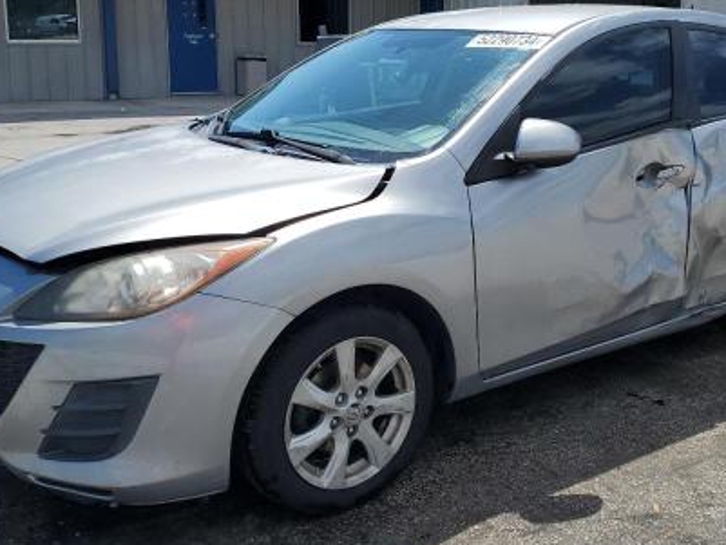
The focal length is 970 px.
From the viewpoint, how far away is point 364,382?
310 cm

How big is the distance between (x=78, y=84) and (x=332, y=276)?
16.8m

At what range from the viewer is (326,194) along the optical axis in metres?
3.08

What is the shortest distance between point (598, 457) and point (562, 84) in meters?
1.41

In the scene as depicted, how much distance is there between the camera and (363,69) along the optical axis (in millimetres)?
4159

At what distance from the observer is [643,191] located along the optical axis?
12.4 ft

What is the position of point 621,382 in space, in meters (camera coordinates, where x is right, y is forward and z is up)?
(1.15, 4.26, -0.49)

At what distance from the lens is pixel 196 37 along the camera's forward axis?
19585 millimetres

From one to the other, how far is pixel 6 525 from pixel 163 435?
0.77m

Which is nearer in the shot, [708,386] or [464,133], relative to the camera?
[464,133]

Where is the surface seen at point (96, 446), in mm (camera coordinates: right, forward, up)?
(-748, 2776, -489)

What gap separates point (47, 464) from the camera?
280 cm

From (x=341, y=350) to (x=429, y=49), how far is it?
5.18 ft

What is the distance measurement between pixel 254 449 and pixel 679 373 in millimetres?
2301

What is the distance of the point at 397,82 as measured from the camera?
394 cm

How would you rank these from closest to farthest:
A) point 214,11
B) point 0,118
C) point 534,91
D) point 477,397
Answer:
point 534,91 < point 477,397 < point 0,118 < point 214,11

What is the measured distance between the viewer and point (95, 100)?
1846 centimetres

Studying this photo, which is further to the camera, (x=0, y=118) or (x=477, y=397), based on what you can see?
(x=0, y=118)

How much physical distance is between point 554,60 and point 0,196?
6.80ft

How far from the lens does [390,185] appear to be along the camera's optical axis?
3169 mm

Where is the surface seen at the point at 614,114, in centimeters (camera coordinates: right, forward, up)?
(100, 377, 63)

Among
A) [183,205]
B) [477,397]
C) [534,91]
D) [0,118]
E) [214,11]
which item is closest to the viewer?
[183,205]
